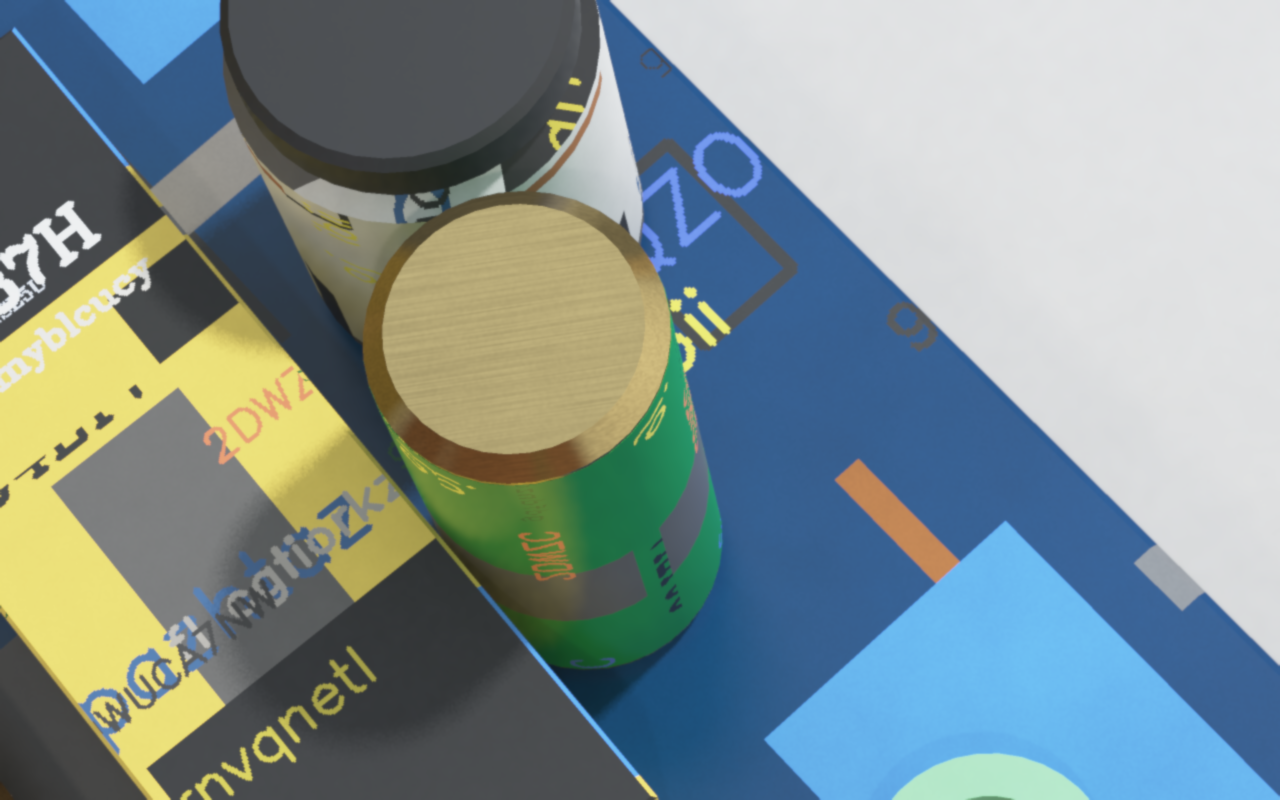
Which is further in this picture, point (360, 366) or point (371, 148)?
point (360, 366)

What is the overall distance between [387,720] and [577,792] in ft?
0.122

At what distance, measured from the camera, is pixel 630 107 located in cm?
83.0

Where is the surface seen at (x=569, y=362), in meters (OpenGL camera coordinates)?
(-0.012, 0.006, -0.671)

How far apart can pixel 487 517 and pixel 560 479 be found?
0.026m

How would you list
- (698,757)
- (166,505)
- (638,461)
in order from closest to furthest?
(638,461) < (166,505) < (698,757)

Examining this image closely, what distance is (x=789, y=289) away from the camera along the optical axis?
0.814 m

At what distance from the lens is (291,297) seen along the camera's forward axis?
2.701 ft

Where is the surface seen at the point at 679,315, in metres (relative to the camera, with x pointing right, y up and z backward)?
(0.008, 0.017, -0.814)

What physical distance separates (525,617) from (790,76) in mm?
989

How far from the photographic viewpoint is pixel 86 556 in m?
0.730

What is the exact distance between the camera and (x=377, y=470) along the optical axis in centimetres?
73.0

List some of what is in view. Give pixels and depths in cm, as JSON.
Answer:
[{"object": "can", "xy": [549, 422], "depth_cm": 66.8}]

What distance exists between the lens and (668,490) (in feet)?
2.342

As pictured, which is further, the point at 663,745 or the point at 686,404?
the point at 663,745

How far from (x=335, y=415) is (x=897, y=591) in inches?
5.01

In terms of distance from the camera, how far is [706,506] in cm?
75.7

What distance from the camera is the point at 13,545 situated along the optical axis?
28.80 inches
